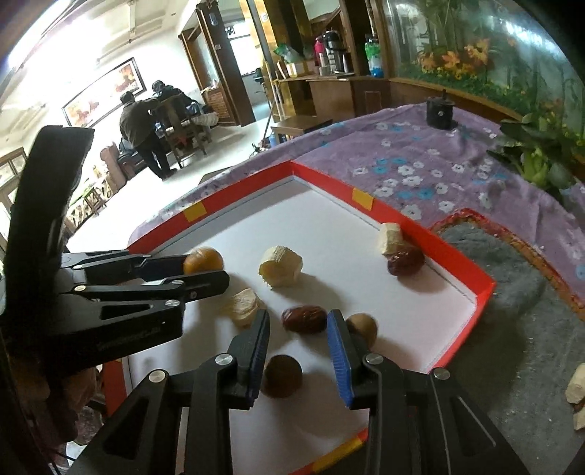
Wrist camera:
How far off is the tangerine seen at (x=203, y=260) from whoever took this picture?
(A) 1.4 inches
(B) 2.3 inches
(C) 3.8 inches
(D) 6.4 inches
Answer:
(D) 6.4 inches
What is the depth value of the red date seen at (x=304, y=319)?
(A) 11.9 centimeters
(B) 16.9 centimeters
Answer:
(A) 11.9 centimeters
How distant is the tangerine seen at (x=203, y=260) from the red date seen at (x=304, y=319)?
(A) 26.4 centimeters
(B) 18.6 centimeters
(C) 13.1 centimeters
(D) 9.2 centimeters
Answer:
(D) 9.2 centimeters
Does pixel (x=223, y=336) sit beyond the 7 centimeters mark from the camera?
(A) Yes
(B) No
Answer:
(A) Yes
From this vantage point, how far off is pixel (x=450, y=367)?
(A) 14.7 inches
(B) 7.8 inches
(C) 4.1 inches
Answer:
(C) 4.1 inches
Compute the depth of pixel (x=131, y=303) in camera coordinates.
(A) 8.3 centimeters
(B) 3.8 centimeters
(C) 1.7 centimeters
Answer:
(A) 8.3 centimeters
